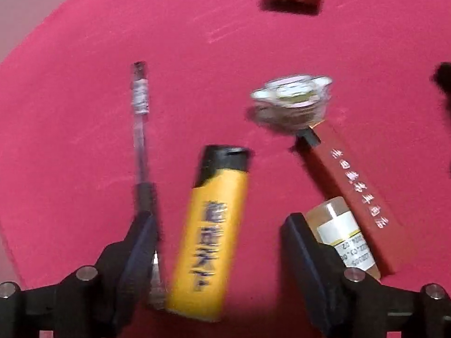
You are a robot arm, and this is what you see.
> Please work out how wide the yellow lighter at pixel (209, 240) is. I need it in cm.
2.2
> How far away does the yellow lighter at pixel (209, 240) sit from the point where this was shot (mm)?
117
